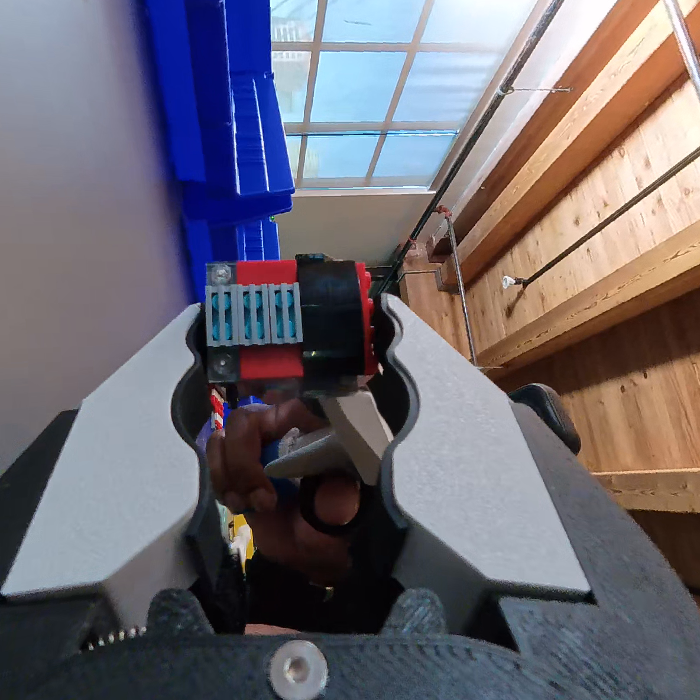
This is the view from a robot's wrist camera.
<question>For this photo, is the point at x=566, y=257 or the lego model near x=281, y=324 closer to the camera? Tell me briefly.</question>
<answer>The lego model near x=281, y=324, it seems.</answer>
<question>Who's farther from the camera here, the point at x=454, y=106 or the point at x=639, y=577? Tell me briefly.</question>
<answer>The point at x=454, y=106 sits farther back.</answer>
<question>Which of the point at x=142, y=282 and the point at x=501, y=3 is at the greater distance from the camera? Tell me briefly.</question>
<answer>The point at x=501, y=3 is further.</answer>
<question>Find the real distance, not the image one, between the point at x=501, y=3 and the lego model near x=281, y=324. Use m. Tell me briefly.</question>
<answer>It comes to 3.86 m.</answer>
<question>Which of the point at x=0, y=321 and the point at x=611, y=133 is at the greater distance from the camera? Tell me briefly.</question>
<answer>the point at x=611, y=133</answer>
